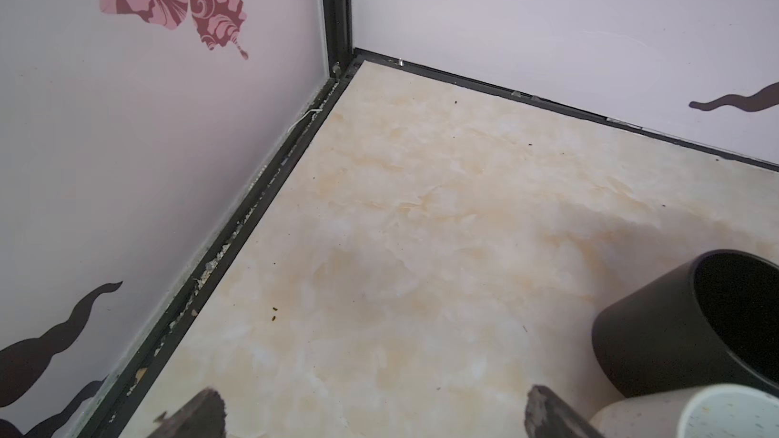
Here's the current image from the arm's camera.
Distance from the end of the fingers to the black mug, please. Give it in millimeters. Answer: roughly 281 millimetres
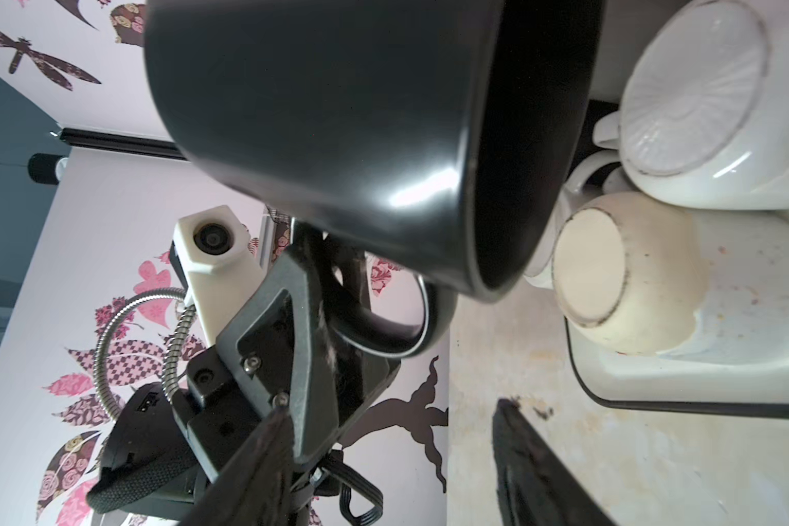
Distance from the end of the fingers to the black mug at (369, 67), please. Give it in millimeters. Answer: roughly 83 millimetres
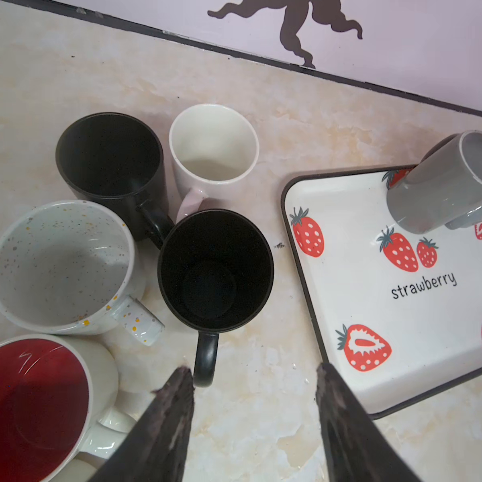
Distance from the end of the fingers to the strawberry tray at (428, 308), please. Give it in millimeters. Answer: roughly 340 millimetres
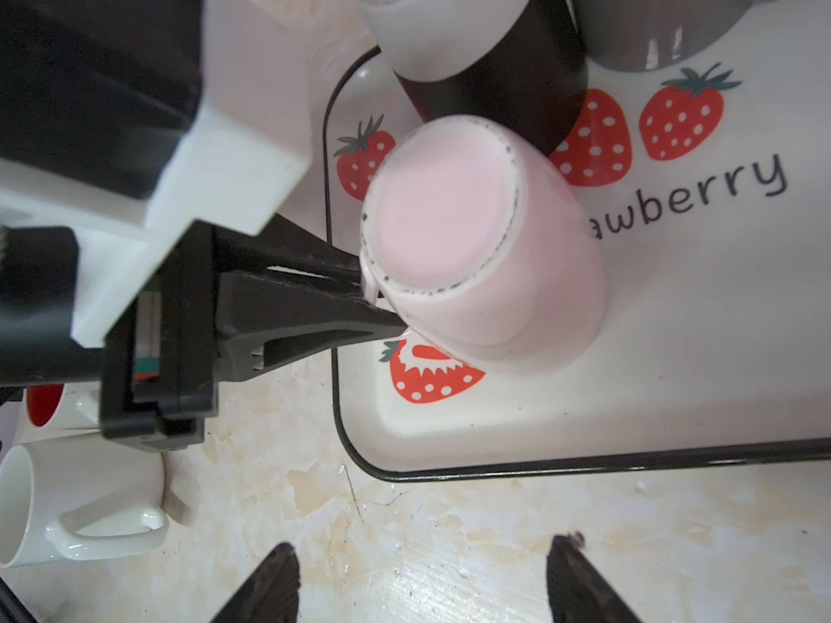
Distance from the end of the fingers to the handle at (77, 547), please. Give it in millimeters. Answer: roughly 299 millimetres
